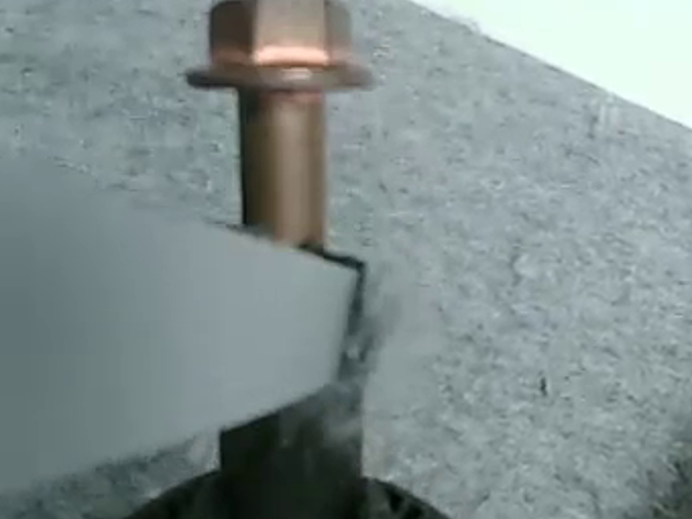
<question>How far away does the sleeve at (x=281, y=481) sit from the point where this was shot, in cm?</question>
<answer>approx. 11.0cm</answer>
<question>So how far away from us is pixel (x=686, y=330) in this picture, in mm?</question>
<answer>approx. 329mm</answer>
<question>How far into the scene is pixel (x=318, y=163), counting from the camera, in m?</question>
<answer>approx. 0.115m</answer>
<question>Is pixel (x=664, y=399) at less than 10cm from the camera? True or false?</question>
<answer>false</answer>
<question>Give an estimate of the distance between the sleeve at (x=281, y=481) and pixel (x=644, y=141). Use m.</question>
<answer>approx. 0.372m</answer>
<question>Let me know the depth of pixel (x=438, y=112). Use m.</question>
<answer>approx. 0.419m</answer>
